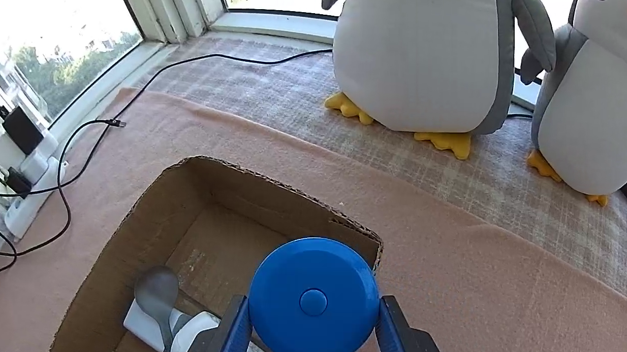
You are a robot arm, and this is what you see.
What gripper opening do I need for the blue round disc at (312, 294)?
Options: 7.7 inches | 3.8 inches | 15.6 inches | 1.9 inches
1.9 inches
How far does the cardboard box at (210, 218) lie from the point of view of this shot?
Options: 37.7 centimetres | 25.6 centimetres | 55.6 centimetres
25.6 centimetres
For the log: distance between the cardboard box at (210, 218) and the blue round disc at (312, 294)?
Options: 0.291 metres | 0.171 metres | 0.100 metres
0.171 metres
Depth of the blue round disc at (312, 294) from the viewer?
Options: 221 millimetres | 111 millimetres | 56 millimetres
111 millimetres
